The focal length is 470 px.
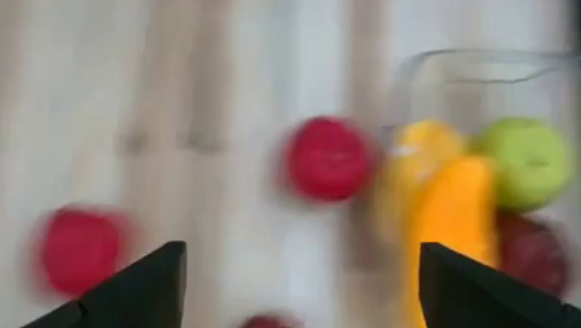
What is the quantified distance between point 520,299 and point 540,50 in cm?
44.6

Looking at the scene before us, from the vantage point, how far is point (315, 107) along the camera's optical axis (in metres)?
0.396

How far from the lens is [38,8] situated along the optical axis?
36.7 centimetres

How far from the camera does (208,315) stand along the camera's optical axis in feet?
1.107

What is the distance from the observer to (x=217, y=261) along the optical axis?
34.8 centimetres

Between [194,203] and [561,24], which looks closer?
[194,203]

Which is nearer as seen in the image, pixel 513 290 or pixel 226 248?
pixel 513 290

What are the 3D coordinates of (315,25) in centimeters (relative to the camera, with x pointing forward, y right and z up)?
(41.5, 2.0, 11.8)

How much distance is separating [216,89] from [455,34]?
224mm

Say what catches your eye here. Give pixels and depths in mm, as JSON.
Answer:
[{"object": "green apple", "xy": [527, 162], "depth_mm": 346}, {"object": "yellow-orange fruit", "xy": [447, 209], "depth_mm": 275}]

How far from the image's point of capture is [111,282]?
80 millimetres

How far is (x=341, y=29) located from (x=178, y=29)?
13.9cm

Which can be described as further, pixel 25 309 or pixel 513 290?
pixel 25 309

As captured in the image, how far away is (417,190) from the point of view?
0.960 ft

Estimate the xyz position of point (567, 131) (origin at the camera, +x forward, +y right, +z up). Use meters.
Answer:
(0.441, 0.246, 0.028)

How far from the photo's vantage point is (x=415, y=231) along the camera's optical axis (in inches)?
11.05

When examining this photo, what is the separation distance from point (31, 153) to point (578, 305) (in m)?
0.450

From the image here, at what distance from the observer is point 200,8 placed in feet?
1.300
